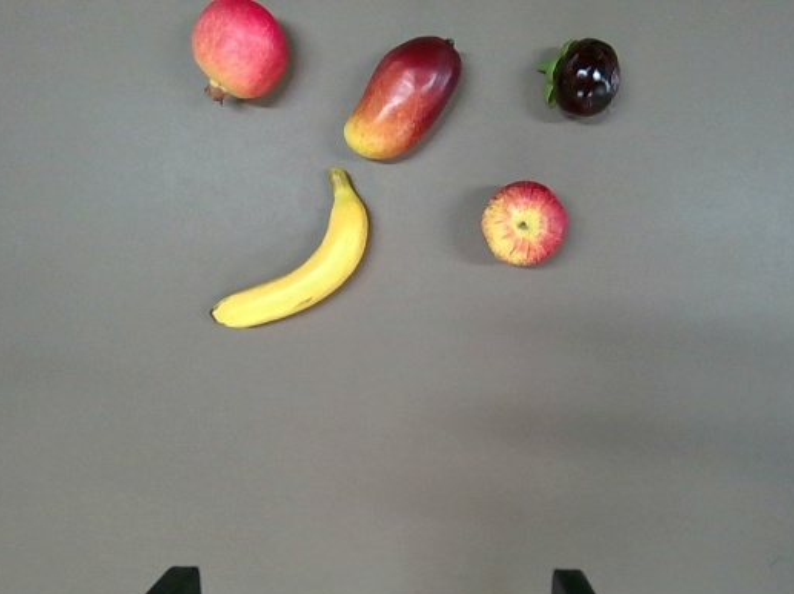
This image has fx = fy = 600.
**Question:** Seen from the camera, does reaching the pomegranate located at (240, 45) from its right put the hand between the apple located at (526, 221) and the pomegranate?
A) no
B) yes
**Answer:** B

**Question:** If this photo were rotated a quarter turn clockwise, would the banana end up above or below the apple?
A) below
B) above
**Answer:** B

**Question:** From the camera's viewpoint, should the pomegranate be moved right or left to close the sideways gap to the mango-like fruit located at (410, 88)?
A) left
B) right
**Answer:** B

